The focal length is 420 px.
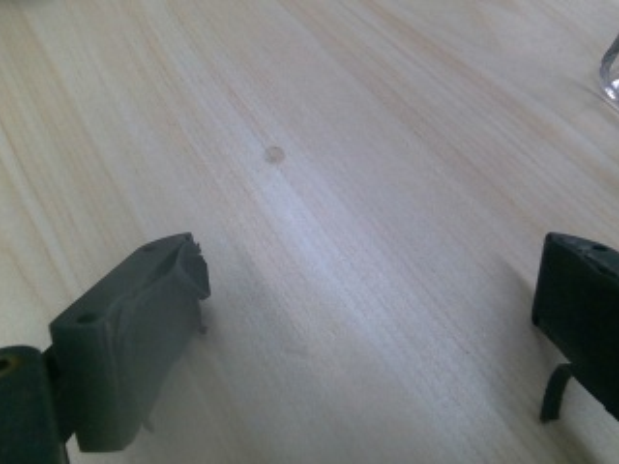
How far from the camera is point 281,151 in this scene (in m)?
0.125

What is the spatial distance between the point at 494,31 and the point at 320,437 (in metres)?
0.144

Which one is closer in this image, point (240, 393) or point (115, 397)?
point (115, 397)

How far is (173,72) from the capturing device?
14.4cm

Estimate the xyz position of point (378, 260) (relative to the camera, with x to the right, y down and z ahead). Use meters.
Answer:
(0.018, 0.007, 0.108)

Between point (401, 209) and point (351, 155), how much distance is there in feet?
0.075

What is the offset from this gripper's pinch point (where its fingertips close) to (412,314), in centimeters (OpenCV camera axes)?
(1.1, 1.1, -1.1)

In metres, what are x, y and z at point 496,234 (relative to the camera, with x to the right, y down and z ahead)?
(0.050, 0.001, 0.110)

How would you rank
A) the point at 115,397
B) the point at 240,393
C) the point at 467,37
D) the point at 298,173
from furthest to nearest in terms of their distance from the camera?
the point at 467,37, the point at 298,173, the point at 240,393, the point at 115,397

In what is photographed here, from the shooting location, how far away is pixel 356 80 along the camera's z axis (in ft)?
0.453

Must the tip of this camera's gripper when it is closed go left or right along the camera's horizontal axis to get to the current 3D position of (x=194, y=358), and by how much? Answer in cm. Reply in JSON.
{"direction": "left", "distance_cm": 4.0}

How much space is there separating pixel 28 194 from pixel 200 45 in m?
0.074

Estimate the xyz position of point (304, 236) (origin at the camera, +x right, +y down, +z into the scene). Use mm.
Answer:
(-1, 1, 112)

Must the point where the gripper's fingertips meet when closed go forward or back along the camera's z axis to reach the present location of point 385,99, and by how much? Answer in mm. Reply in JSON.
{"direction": "forward", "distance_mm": 22}

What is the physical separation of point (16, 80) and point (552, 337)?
0.178m

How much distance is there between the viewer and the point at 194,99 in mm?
137

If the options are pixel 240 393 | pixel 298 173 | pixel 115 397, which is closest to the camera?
pixel 115 397

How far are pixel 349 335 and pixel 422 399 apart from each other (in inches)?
0.84

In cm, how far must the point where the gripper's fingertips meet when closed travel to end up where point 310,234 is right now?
1.6

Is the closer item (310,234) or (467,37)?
(310,234)

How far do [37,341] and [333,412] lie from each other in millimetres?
72

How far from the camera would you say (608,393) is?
6.9cm

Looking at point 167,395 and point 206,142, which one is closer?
point 167,395

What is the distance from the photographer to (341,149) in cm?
12.5

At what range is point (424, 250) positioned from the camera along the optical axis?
0.109 m

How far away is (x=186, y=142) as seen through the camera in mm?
129

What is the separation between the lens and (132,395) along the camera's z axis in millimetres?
66
